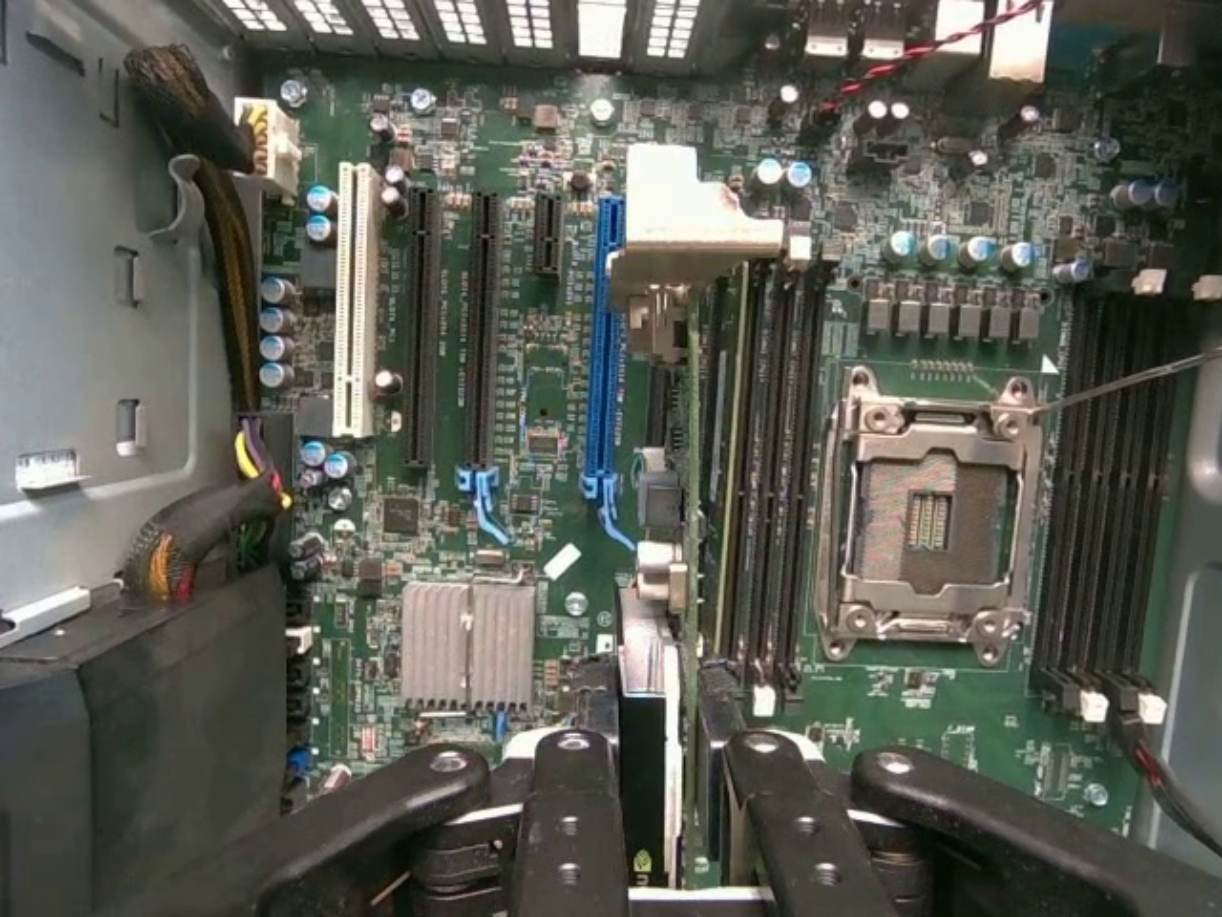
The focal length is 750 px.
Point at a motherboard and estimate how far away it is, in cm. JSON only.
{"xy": [816, 453], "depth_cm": 25.9}
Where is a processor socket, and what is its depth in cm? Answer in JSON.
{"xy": [930, 514], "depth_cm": 26.0}
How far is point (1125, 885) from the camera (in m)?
0.076
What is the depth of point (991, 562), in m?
0.263
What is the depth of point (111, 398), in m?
0.187
